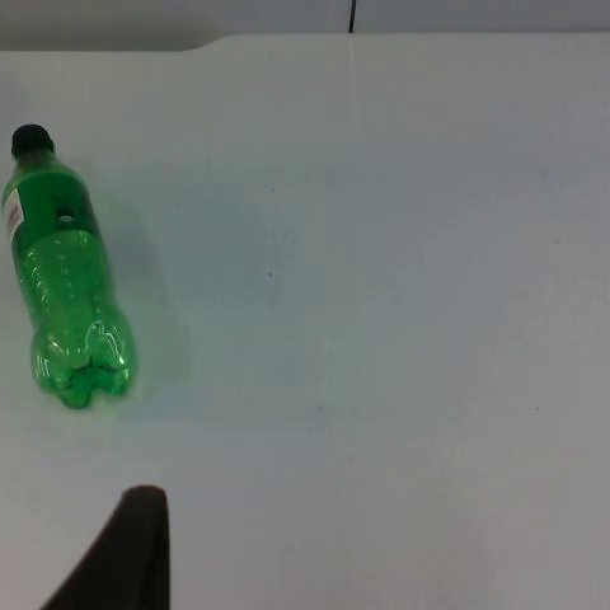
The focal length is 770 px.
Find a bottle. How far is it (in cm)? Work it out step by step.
Location: (83, 348)
Opposite edges: (17, 272), (105, 256)
Apparent span = √((105 - 17)² + (272 - 256)²) = 89 px
Actual span ≈ 5.5 cm
Depth = focal length × actual span / apparent span = 770 × 5.5 / 89 = 47.6 cm
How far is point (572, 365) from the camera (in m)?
0.473
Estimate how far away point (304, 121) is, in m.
0.641
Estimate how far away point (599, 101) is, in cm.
64.4
